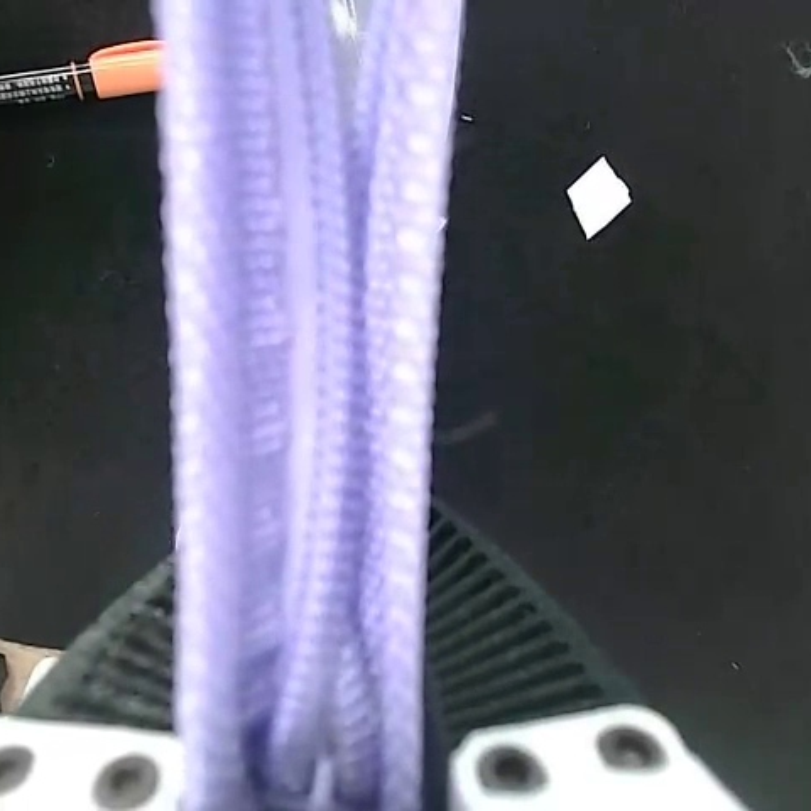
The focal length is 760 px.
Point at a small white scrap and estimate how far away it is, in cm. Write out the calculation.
Pixel: (598, 193)
Edge pixels: (577, 215), (618, 178)
Size in the image = √((618 - 577)² + (215 - 178)²) = 55 px
True size ≈ 2.2 cm
Depth = focal length · true size / size in the image = 760 · 2.2 / 55 = 30.4 cm
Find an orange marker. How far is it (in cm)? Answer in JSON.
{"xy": [27, 81], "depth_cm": 24.6}
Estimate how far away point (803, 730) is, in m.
0.34
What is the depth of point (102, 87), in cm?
25.0
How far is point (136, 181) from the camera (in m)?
0.26
